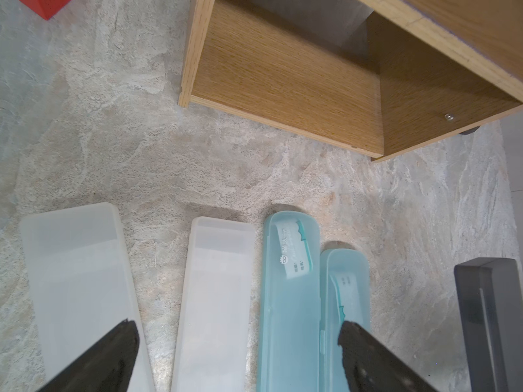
<question>The white label located at [295, 259] sits on which side of the fingers, left or right?</question>
<answer>Right.</answer>
